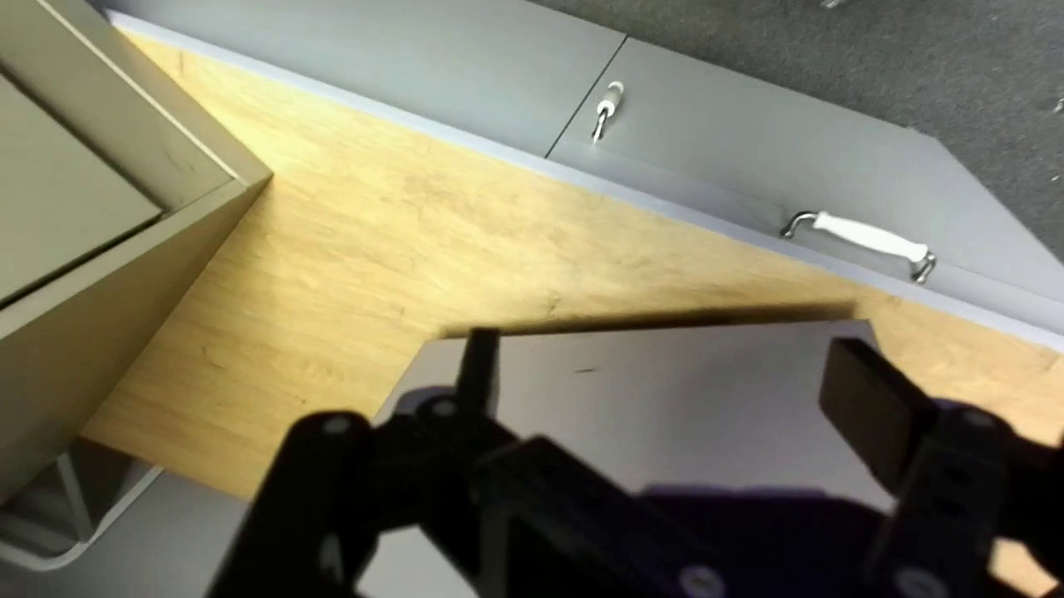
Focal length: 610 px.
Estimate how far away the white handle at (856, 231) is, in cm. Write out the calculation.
Real size ≈ 11.0 cm
Opposite edges: (816, 218), (926, 256)
Apparent size = √((926 − 816)² + (256 − 218)²) = 116 px
Depth = focal length × real size ÷ apparent size = 610 × 11.0 ÷ 116 = 57.8 cm
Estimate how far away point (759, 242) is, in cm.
54.0
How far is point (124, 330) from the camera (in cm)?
62.8
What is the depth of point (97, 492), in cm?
105.8
